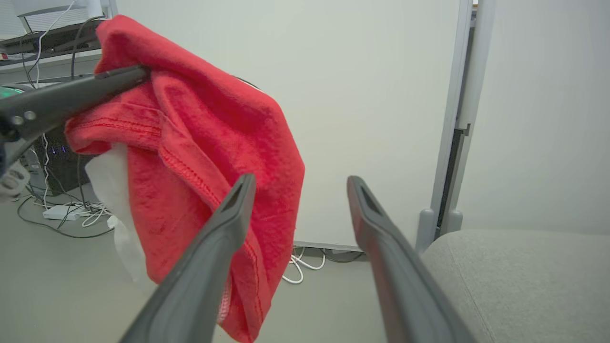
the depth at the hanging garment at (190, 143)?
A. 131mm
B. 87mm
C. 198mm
A

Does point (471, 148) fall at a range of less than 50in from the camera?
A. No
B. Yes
B

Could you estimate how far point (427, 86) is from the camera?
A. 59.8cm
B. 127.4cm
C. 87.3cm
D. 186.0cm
A

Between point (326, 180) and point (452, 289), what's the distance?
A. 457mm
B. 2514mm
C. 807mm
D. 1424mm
A

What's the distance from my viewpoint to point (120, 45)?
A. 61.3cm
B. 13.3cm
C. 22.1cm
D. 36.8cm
B

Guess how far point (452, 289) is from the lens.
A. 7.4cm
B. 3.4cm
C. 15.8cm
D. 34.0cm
D

